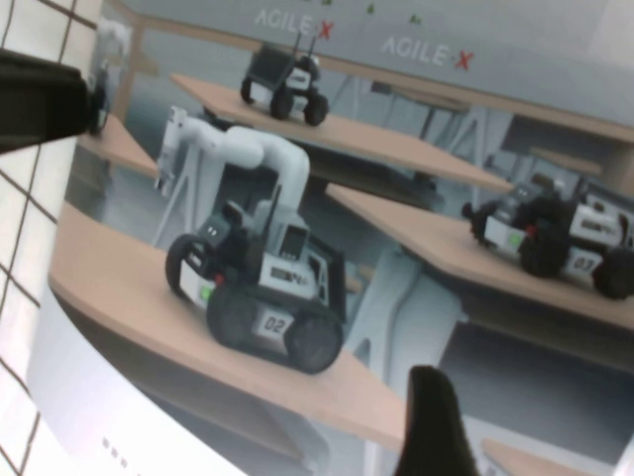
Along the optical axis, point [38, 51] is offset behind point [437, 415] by 15.7 centimeters.
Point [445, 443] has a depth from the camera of 8.8 centimeters.
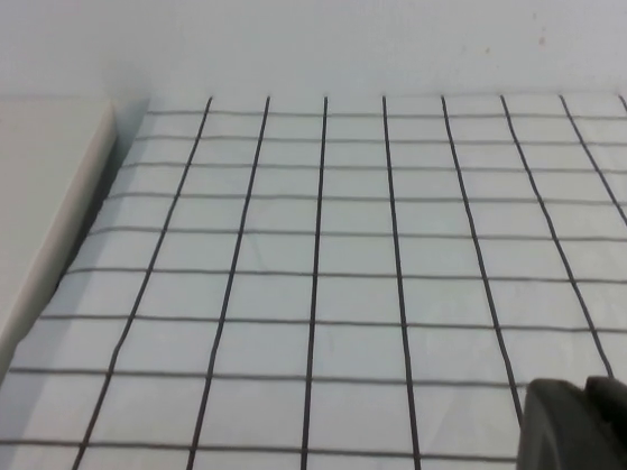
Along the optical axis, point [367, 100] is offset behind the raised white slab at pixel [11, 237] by 14.9 centimeters.
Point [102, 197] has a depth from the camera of 52.9 centimeters.
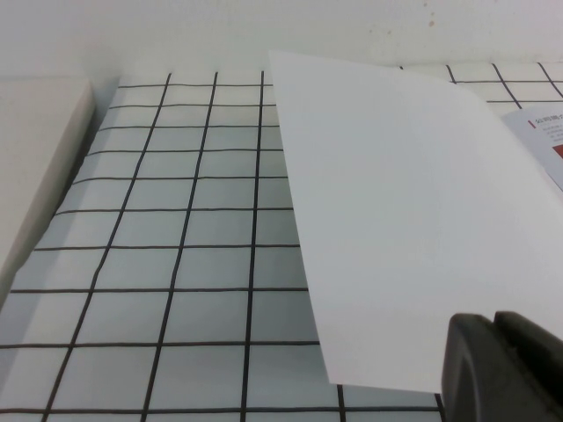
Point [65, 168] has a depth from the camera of 46.6 centimeters.
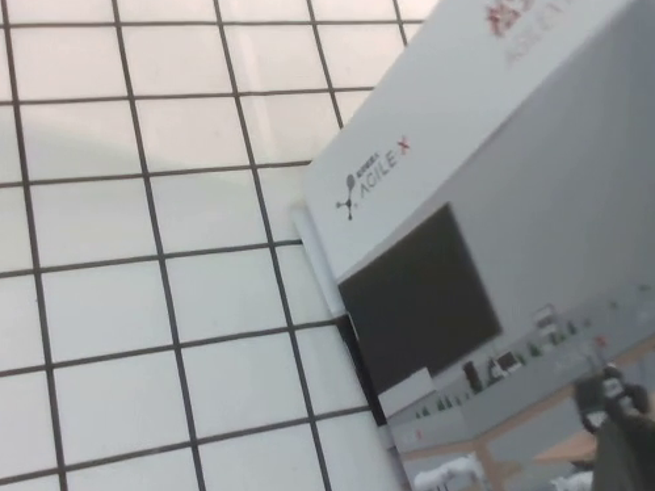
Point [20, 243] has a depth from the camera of 36.3 centimeters.
